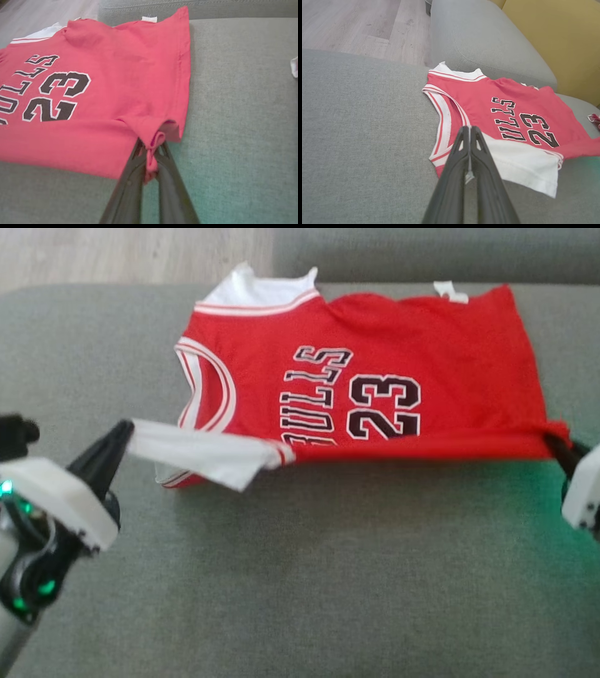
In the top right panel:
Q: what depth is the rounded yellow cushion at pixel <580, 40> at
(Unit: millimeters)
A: 657
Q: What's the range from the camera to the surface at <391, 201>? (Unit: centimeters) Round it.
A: 18
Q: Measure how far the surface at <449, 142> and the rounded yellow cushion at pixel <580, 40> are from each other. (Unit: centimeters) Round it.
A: 85
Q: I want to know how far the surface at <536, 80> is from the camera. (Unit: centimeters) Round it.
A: 63
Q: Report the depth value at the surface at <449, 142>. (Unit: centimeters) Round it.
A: 24
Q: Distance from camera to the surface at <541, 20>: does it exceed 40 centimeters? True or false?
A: true
